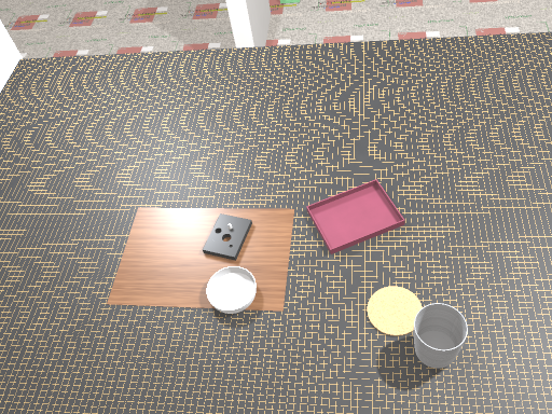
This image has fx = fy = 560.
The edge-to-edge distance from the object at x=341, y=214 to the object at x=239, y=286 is 152 millimeters.
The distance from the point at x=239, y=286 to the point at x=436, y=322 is 353 millimeters.
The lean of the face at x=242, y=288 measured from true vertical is 90 deg.
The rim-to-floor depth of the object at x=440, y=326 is 82 millimeters.
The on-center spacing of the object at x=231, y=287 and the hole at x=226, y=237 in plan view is 119 millimeters.
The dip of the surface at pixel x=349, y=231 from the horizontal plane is 0 deg.
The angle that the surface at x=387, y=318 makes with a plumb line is 90 deg.
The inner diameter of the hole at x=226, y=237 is 19 millimeters.
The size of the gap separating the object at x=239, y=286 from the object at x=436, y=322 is 285 millimeters.
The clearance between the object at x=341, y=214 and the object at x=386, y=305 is 107 millimeters.
